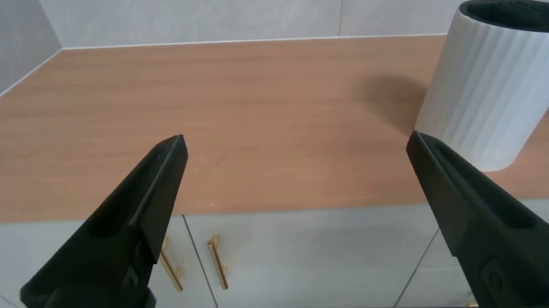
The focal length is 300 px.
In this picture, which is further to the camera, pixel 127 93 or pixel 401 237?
pixel 127 93

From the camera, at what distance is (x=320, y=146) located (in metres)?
0.491

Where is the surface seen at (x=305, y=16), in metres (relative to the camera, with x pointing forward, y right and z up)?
(0.830, 0.085, 0.381)

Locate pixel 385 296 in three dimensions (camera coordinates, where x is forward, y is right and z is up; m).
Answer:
(0.696, 0.261, -0.337)

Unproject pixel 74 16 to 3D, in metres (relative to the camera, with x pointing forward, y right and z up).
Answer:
(0.793, -0.531, 0.368)

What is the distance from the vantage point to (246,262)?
1.716ft

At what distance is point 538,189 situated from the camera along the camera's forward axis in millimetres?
418

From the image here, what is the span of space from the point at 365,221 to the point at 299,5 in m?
0.620

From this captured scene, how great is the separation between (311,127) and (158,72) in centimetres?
41.7

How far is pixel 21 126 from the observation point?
55.8 centimetres

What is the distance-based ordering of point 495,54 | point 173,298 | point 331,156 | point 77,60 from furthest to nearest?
1. point 77,60
2. point 173,298
3. point 331,156
4. point 495,54

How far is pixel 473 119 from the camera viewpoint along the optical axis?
40.0 cm

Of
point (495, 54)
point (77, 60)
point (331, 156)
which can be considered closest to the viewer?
point (495, 54)

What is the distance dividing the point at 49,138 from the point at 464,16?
2.198ft

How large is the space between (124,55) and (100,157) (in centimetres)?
43.7

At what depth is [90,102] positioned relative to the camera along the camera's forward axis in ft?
2.022

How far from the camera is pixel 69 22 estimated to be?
802 millimetres

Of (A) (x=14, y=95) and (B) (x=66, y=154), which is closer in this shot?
(B) (x=66, y=154)

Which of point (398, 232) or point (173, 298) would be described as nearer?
point (398, 232)

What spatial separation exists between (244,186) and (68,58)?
696mm

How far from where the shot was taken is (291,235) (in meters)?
0.468

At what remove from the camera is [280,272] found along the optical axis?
0.562 metres

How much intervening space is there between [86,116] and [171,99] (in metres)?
0.160
